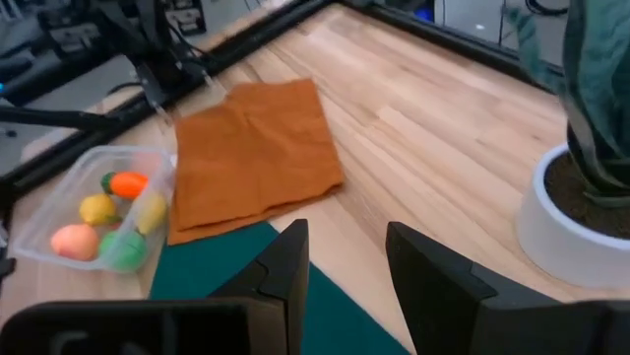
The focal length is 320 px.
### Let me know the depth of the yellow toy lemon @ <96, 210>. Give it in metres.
about 0.433 m

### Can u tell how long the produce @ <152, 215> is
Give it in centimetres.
about 5.3 cm

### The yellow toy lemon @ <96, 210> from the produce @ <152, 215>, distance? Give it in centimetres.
about 9.9 cm

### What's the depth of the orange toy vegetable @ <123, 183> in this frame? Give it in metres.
about 0.453 m

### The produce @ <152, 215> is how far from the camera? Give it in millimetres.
about 399 mm

